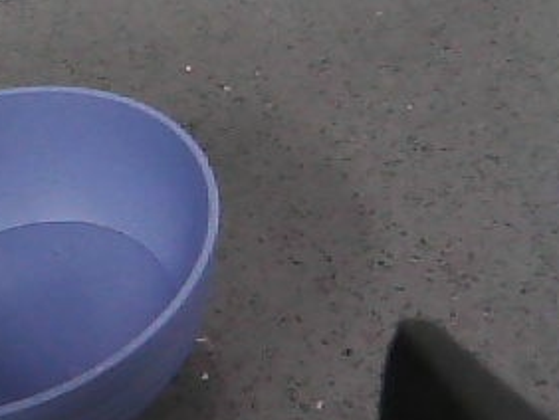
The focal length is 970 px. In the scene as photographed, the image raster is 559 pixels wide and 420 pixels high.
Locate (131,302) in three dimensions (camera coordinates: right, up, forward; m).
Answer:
(-0.055, -0.034, 0.363)

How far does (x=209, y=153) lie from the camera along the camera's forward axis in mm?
439

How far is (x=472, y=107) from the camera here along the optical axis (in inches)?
17.68

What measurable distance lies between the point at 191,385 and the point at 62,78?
8.12 inches

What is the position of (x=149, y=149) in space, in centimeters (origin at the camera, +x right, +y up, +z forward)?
(-4.8, 2.2, 35.6)

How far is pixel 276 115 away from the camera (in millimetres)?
454

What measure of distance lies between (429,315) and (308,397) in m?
0.056

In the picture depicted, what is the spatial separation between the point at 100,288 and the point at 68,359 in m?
0.033

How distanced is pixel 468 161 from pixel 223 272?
0.118m

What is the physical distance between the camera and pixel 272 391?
342 millimetres

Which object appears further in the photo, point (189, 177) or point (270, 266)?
point (270, 266)

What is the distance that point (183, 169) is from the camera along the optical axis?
34.2 cm

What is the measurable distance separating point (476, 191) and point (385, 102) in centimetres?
7.1

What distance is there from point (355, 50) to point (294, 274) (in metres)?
0.152

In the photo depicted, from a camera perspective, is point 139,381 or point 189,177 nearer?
point 139,381

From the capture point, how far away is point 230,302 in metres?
0.373

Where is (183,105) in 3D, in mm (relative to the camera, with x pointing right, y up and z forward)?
(-46, 50, 464)

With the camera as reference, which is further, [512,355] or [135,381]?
[512,355]

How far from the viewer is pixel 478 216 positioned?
399mm

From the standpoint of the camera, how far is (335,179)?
16.51 inches

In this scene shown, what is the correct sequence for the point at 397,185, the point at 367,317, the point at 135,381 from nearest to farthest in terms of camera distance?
the point at 135,381
the point at 367,317
the point at 397,185

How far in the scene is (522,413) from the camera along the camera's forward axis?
9.5 cm

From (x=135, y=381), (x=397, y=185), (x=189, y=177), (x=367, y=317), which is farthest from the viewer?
(x=397, y=185)
